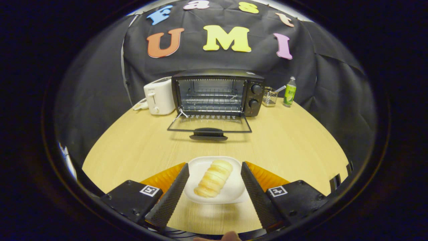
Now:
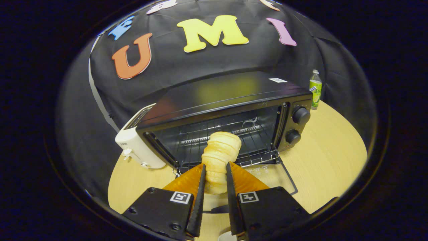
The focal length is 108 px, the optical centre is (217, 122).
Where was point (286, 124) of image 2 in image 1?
[247, 92]
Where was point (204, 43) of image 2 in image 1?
[218, 46]
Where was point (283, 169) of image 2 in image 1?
[245, 124]
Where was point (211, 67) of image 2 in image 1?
[218, 63]
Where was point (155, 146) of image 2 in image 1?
[176, 91]
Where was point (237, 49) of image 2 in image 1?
[240, 55]
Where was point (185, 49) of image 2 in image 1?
[204, 47]
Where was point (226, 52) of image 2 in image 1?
[232, 55]
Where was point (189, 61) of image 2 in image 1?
[204, 55]
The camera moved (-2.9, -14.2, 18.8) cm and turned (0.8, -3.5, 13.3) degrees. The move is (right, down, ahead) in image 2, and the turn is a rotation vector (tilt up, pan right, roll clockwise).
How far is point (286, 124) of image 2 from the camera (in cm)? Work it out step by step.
Match in image 1: (247, 92)
Lens distortion: too large to triangulate
Depth ≈ 16.9 cm
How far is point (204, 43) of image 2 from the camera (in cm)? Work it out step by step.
Match in image 1: (218, 46)
Lens distortion: too large to triangulate
Depth ≈ 39.6 cm
